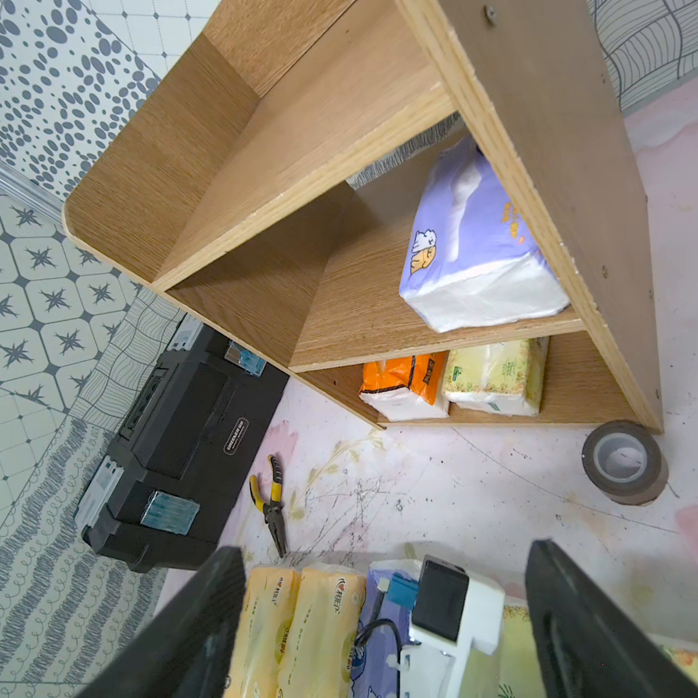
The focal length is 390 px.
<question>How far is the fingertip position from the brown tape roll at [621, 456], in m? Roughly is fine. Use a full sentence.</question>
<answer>The brown tape roll at [621, 456] sits 0.30 meters from the gripper's fingertips.</answer>
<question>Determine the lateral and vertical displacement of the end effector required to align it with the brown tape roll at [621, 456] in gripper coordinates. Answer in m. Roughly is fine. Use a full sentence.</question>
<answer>To center the brown tape roll at [621, 456] on the tool axis, the gripper moves 0.19 meters right and 0.13 meters down.</answer>
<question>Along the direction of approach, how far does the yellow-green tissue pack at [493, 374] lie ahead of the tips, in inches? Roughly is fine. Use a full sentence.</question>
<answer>Along where the gripper points, the separation between its tips and the yellow-green tissue pack at [493, 374] is 11 inches.</answer>
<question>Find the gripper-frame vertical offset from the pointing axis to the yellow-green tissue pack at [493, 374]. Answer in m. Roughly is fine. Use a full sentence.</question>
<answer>In gripper coordinates, the vertical correction needed to align with the yellow-green tissue pack at [493, 374] is 0.11 meters down.</answer>
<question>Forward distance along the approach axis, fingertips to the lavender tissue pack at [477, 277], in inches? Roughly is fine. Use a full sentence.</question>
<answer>Depth-wise, along the approach, the lavender tissue pack at [477, 277] lies in front of the fingers by 6 inches.</answer>
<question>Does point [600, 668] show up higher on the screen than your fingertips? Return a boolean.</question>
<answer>False.</answer>
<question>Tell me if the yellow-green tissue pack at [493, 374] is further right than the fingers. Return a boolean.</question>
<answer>true</answer>
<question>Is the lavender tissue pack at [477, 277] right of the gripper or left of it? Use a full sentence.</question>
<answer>Relative to my fingers, the lavender tissue pack at [477, 277] is on my right.</answer>
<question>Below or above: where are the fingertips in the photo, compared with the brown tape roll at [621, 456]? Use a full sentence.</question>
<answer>The fingertips appear below the brown tape roll at [621, 456] in the photo.</answer>
